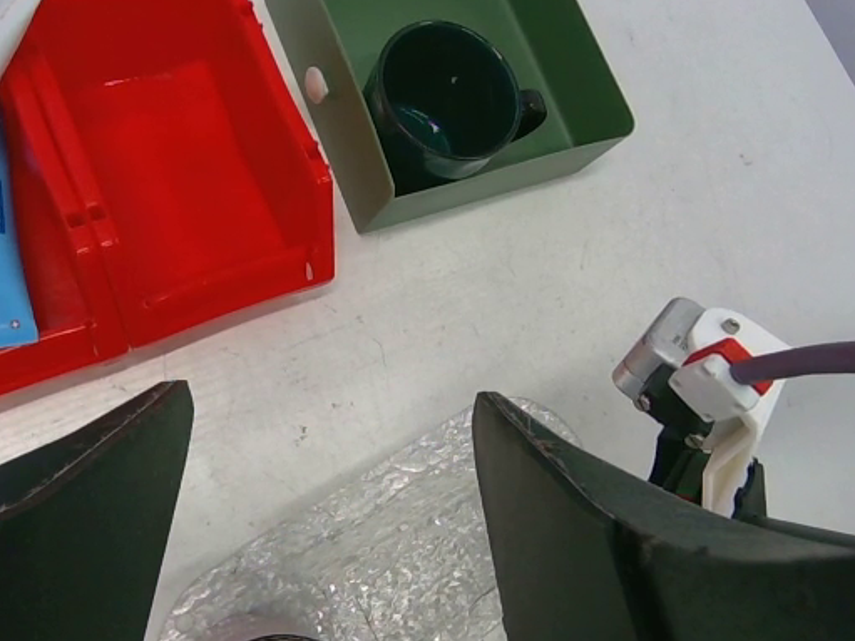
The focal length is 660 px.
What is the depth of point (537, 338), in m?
0.443
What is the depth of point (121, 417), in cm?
11.8
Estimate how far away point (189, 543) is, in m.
0.348
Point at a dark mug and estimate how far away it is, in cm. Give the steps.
Position in the image: (445, 101)
Endpoints: (427, 21), (478, 170)
Size in the image = √((478 − 427)² + (170 − 21)²) = 157 px
True size ≈ 9.1 cm
Depth = focal length × true size / size in the image = 660 × 9.1 / 157 = 38.3 cm
